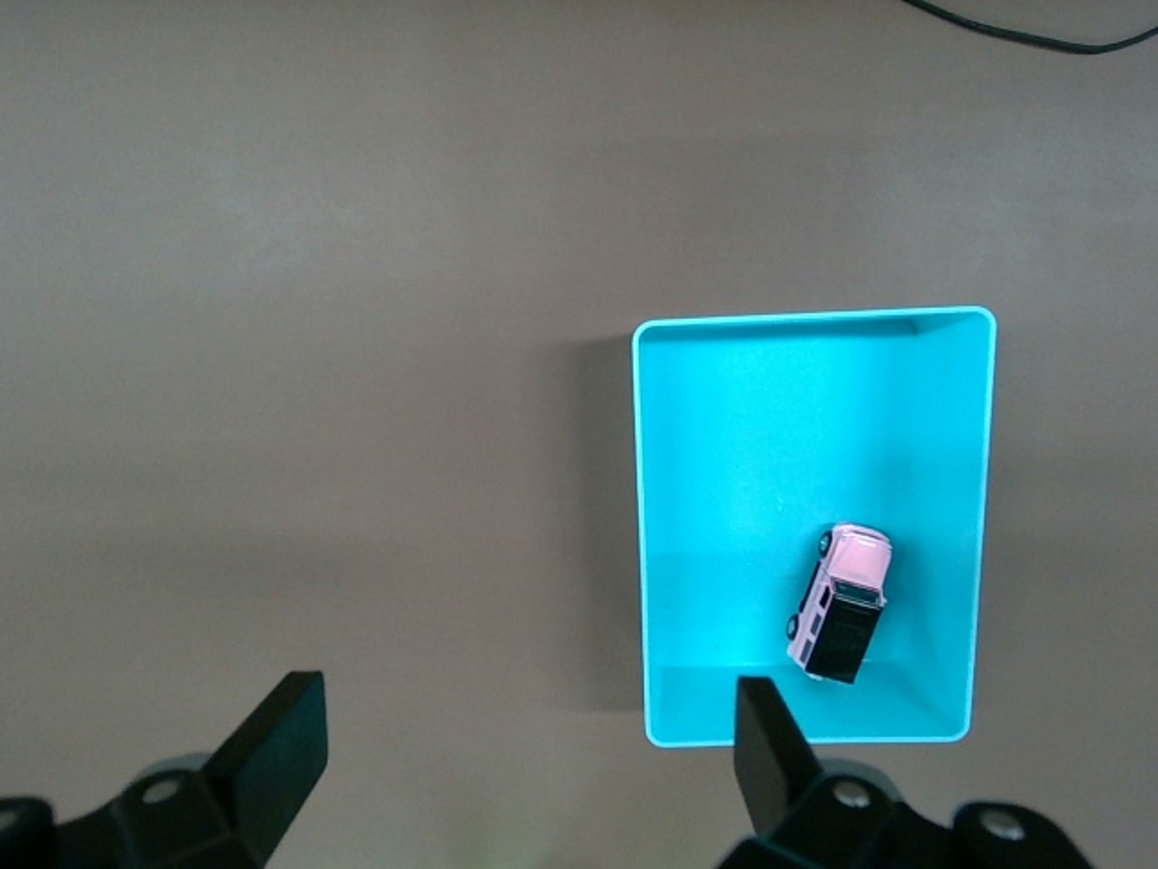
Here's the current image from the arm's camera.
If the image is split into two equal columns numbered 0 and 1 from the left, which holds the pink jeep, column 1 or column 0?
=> column 1
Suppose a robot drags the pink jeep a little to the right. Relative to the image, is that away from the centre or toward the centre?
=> away from the centre
